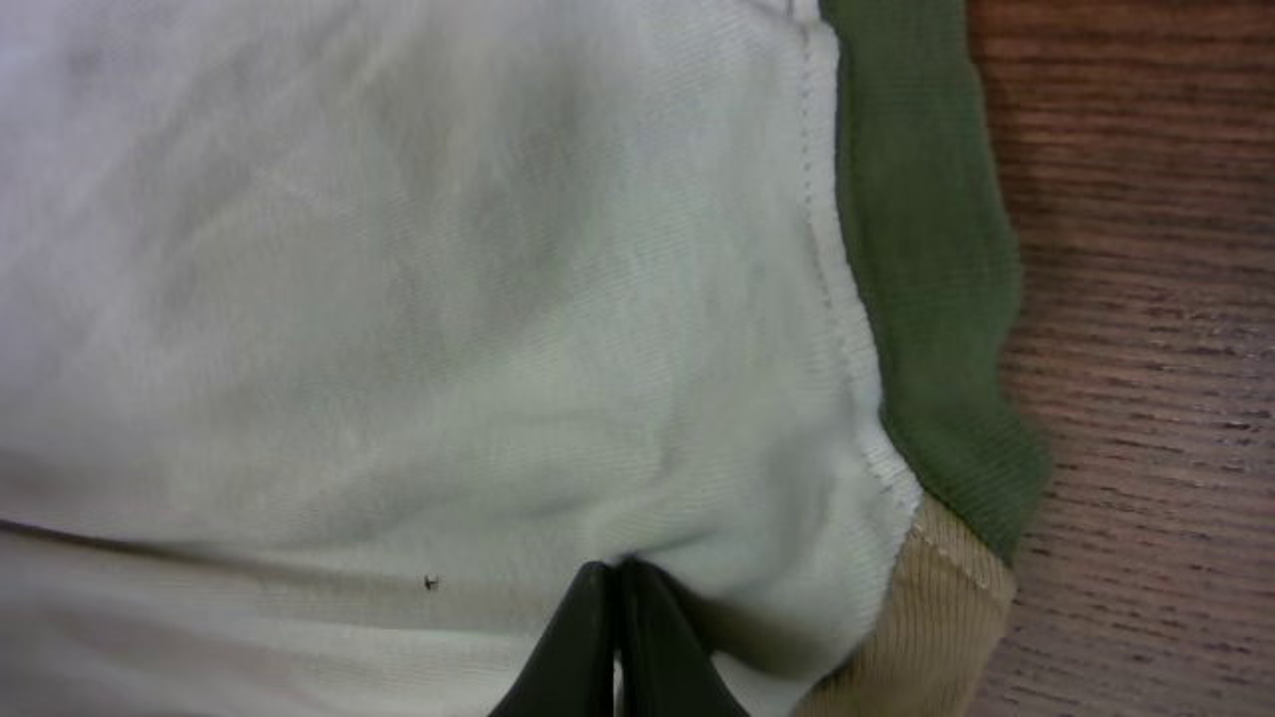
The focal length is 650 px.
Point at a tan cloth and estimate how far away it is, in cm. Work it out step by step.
Location: (909, 676)
Edge pixels: (881, 617), (979, 675)
Apparent size = sqrt((979 - 881)^2 + (675 - 617)^2) = 114 px
True size: about 1.5 cm
Depth = focal length * true size / apparent size = 650 * 1.5 / 114 = 8.6 cm
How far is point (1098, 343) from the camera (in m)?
0.082
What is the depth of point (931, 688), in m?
0.090
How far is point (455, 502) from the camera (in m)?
0.105
